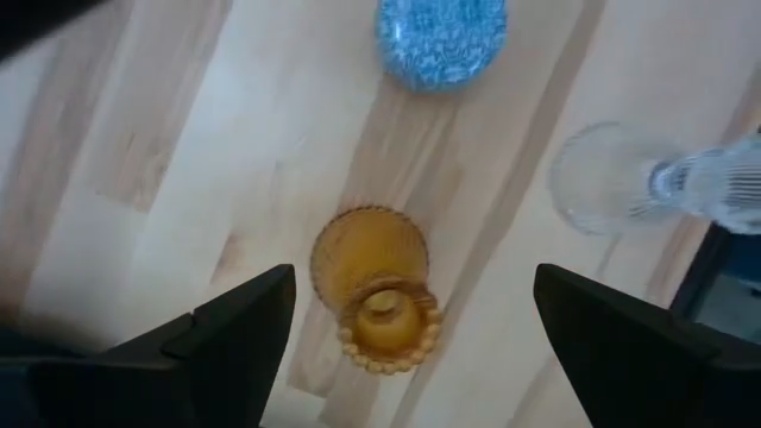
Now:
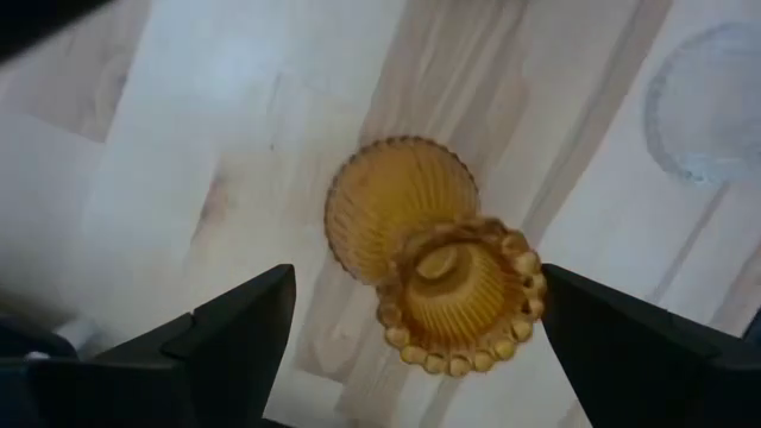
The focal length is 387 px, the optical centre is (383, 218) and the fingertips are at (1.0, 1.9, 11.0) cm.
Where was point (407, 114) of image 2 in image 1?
[372, 189]
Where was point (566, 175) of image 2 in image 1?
[493, 233]
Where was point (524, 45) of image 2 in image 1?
[457, 139]
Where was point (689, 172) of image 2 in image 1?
[588, 231]
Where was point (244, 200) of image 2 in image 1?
[250, 252]
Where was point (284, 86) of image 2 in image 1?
[281, 168]
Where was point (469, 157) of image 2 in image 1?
[418, 219]
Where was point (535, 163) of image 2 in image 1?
[468, 227]
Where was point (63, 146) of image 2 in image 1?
[116, 215]
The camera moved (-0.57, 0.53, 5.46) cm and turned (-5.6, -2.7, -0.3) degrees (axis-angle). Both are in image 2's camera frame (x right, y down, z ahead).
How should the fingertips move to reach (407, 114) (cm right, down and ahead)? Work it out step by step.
Same point in image 1: (372, 189)
Lens distortion: small
With the camera's turn undone = (372, 189) rotated by (5.6, 2.7, 0.3) degrees = (390, 151)
Disparity in y = 151 - 114 = 37 px
Pixels from centre = 151 - 218 = -67 px
Depth = (focal length * move down - pixels from centre * move ahead) / disparity = (387 * 0.53 - (-67) * 5.46) / 37 = (205.11 - (-365.82)) / 37 = 570.93 / 37 = 15.4 cm
Right of the camera = (x - centre x) * depth / focal length = (407 - 383) * 15.4 / 387 = 1.0 cm
Down from the camera = (y - centre y) * depth / focal length = (114 - 218) * 15.4 / 387 = -4.1 cm
Offset = (right, down, depth) - fingertips = (1.0, -4.1, 15.4) - (1.0, 1.9, 11.0) = (0.0, -6.0, 4.4) cm
Between the fingers? no
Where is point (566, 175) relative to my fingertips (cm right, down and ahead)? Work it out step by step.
Same point in image 1: (493, 233)
Lens distortion: small
With the camera's turn undone = (493, 233) rotated by (5.6, 2.7, 0.3) degrees = (513, 196)
Disparity in x = 513 - 566 = -53 px
Pixels from centre = 513 - 383 = 130 px
Depth = (focal length * move right - pixels from centre * move ahead) / disparity = (387 * (-0.57) - 130 * 5.46) / (-53) = (-220.59 - 709.8) / (-53) = -930.39 / (-53) = 17.6 cm
Right of the camera = (x - centre x) * depth / focal length = (566 - 383) * 17.6 / 387 = 8.3 cm
Down from the camera = (y - centre y) * depth / focal length = (175 - 218) * 17.6 / 387 = -2.0 cm
Offset = (right, down, depth) - fingertips = (8.3, -2.0, 17.6) - (1.0, 1.9, 11.0) = (7.3, -3.9, 6.6) cm
Between the fingers? no
